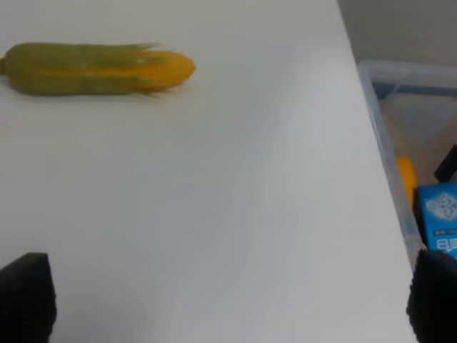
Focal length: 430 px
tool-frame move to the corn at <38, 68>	left by 0.18 metres, up by 0.00 metres, forward by 0.34 metres
